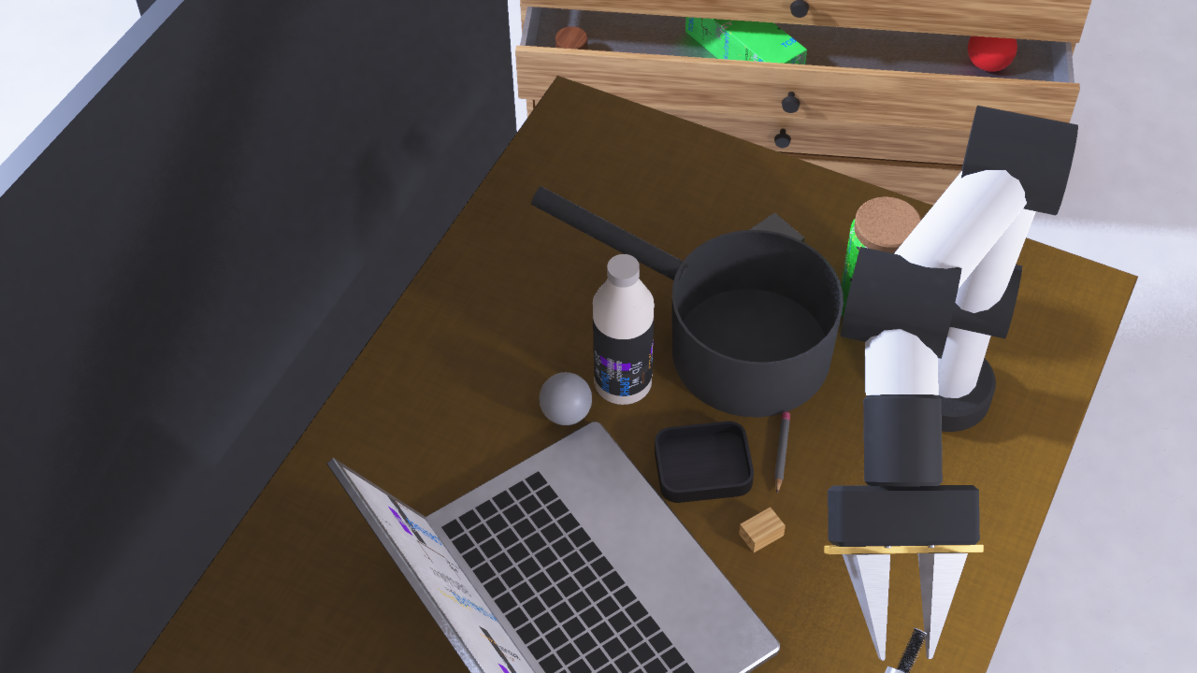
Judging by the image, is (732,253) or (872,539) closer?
(872,539)

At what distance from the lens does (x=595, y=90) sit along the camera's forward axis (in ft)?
6.423

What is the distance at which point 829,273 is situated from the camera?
1.679 metres

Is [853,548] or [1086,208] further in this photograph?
[1086,208]

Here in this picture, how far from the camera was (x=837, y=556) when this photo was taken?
1.585 metres

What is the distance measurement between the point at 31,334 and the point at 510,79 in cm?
85.3

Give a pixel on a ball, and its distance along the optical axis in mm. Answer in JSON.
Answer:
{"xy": [565, 398], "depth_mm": 1638}

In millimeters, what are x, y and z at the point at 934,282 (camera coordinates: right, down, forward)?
(247, -40, 1222)

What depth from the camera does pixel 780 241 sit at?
1.706m

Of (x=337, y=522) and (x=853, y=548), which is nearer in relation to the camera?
(x=853, y=548)

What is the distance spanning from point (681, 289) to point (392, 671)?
482mm

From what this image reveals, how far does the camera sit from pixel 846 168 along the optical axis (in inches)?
110.35

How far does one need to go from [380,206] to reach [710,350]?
0.430m

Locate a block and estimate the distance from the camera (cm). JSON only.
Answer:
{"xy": [761, 529], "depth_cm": 158.2}

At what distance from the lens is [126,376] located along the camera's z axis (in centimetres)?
146.1

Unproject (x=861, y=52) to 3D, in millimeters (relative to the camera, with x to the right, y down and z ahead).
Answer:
(410, -442, 2593)

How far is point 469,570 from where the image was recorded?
1567 millimetres

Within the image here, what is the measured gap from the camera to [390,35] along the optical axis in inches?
66.60

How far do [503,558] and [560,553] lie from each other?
54mm
